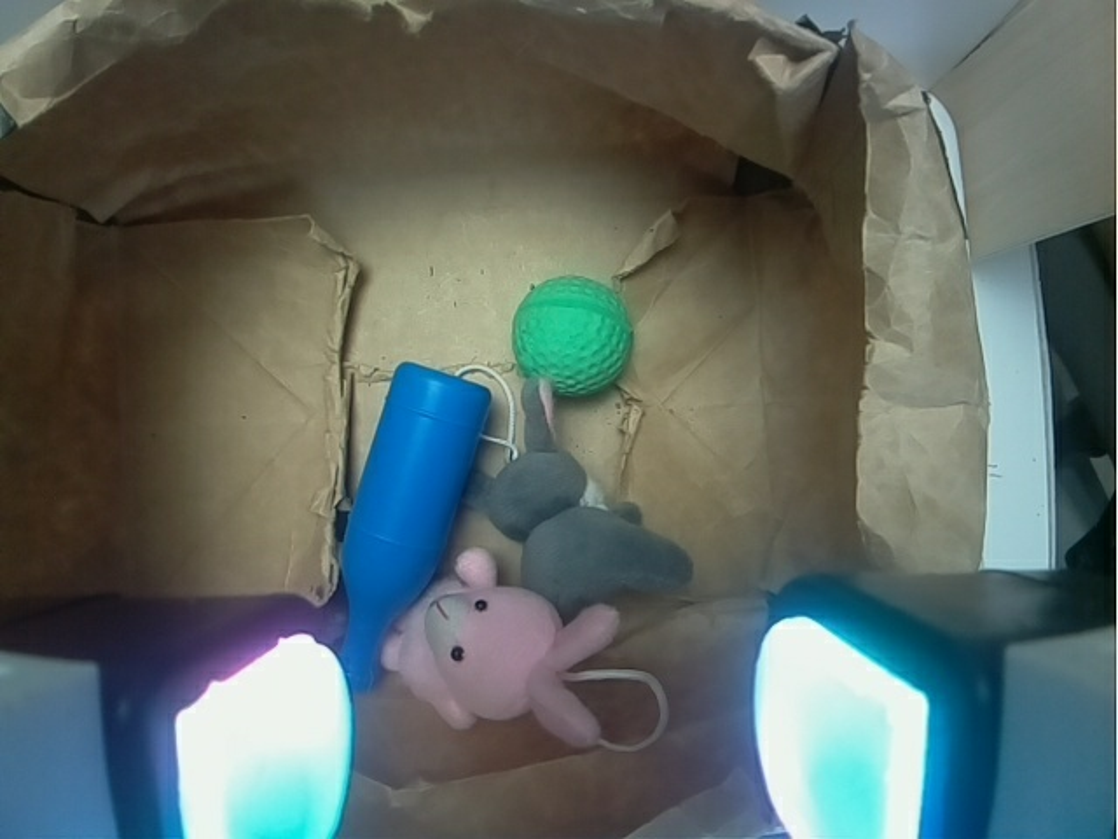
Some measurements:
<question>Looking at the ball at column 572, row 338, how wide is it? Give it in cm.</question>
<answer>4.1cm</answer>
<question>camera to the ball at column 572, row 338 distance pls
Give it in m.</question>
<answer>0.190m</answer>
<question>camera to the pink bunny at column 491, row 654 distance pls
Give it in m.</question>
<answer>0.166m</answer>
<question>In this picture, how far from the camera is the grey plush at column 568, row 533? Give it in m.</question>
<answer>0.180m</answer>
